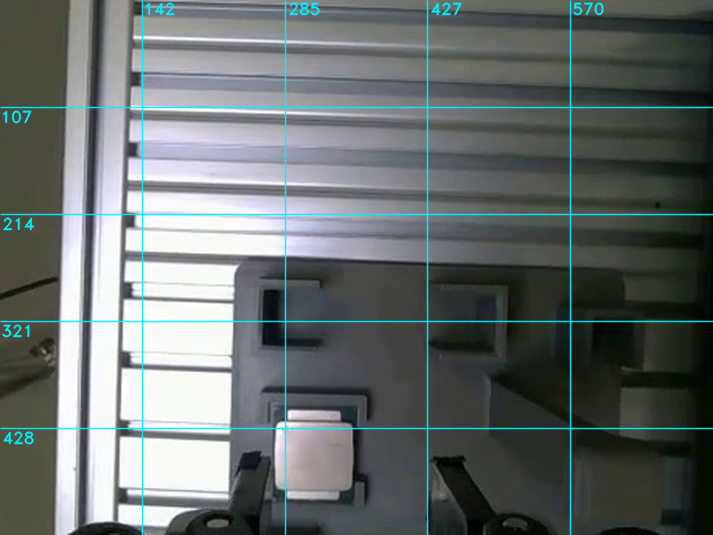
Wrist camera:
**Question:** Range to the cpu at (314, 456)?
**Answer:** 325 millimetres

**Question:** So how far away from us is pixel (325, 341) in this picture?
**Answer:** 341 millimetres

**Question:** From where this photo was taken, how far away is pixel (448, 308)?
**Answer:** 346 millimetres

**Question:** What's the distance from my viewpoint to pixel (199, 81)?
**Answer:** 344 millimetres

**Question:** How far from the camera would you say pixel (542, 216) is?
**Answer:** 357 millimetres

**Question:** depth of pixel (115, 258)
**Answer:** 339 millimetres

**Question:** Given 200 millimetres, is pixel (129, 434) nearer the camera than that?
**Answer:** no

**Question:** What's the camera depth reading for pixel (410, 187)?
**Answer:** 352 millimetres

